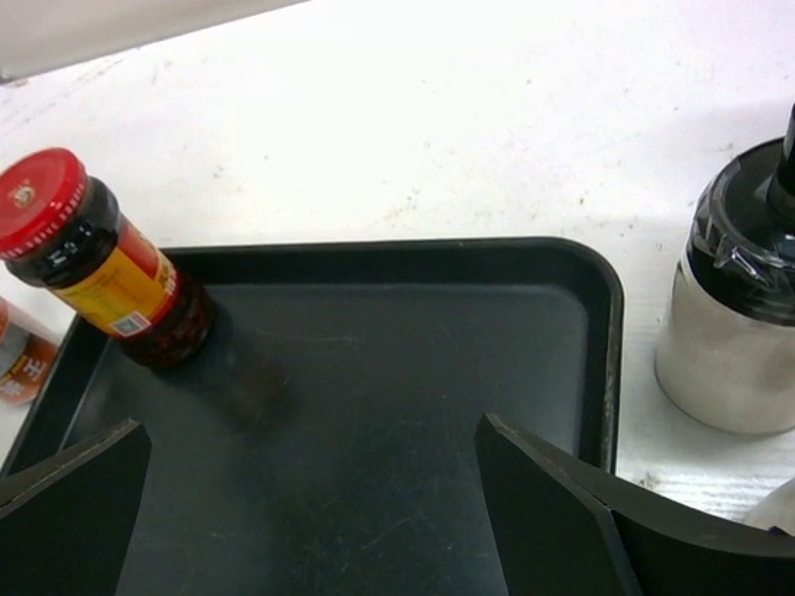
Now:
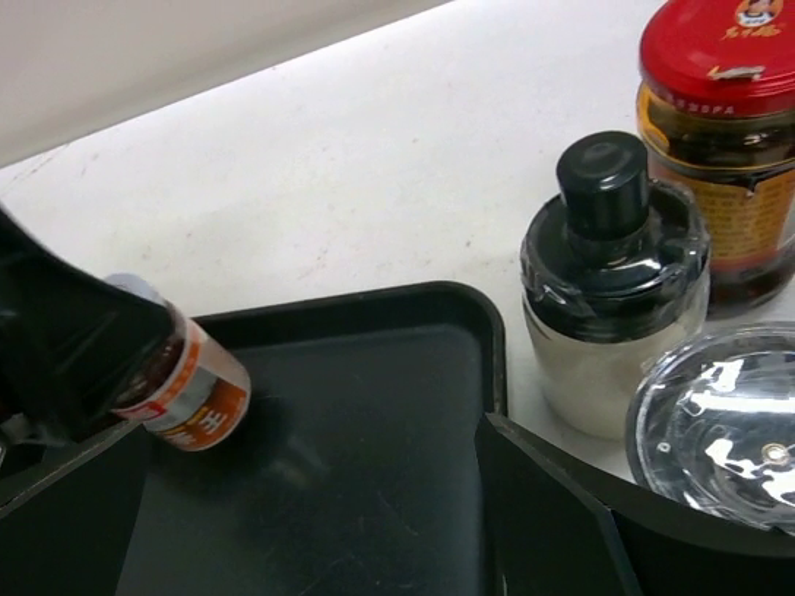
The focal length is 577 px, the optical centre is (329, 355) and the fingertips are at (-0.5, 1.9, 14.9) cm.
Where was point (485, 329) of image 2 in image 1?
[599, 296]
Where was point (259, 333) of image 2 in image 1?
[338, 270]
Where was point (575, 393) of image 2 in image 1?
[703, 377]
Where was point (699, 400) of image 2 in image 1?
out of view
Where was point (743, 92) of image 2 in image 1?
out of view
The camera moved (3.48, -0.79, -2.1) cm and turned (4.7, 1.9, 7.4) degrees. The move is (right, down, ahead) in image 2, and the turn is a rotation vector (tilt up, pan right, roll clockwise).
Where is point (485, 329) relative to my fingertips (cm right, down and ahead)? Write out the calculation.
Same point in image 1: (599, 296)
Lens distortion: small
Corrected for the turn = (599, 296) rotated by (-4.7, -1.9, -7.4) degrees = (568, 312)
Disparity in x = 568 − 485 = 83 px
Pixels from centre = 568 − 329 = 239 px
Depth = (focal length × move right − pixels from centre × move ahead) ÷ disparity = (577 × 3.48 − 239 × (-2.1)) ÷ 83 = (2007.96 − (-501.9)) ÷ 83 = 2509.86 ÷ 83 = 30.2 cm
Right of the camera = (x − centre x) × depth ÷ focal length = (485 − 329) × 30.2 ÷ 577 = 8.2 cm
Down from the camera = (y − centre y) × depth ÷ focal length = (329 − 355) × 30.2 ÷ 577 = -1.4 cm
From the fingertips = (right, down, depth) − fingertips = (8.2, -1.4, 30.2) − (-0.5, 1.9, 14.9) = (8.7, -3.3, 15.3) cm
Between the fingers? no
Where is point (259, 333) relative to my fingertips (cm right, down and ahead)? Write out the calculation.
Same point in image 1: (338, 270)
Lens distortion: small
Corrected for the turn = (338, 270) rotated by (-4.7, -1.9, -7.4) degrees = (311, 319)
Disparity in x = 311 − 259 = 52 px
Pixels from centre = 311 − 329 = -18 px
Depth = (focal length × move right − pixels from centre × move ahead) ÷ disparity = (577 × 3.48 − (-18) × (-2.1)) ÷ 52 = (2007.96 − 37.8) ÷ 52 = 1970.16 ÷ 52 = 37.9 cm
Right of the camera = (x − centre x) × depth ÷ focal length = (259 − 329) × 37.9 ÷ 577 = -4.6 cm
Down from the camera = (y − centre y) × depth ÷ focal length = (333 − 355) × 37.9 ÷ 577 = -1.4 cm
From the fingertips = (right, down, depth) − fingertips = (-4.6, -1.4, 37.9) − (-0.5, 1.9, 14.9) = (-4.1, -3.3, 23.0) cm
Between the fingers? no
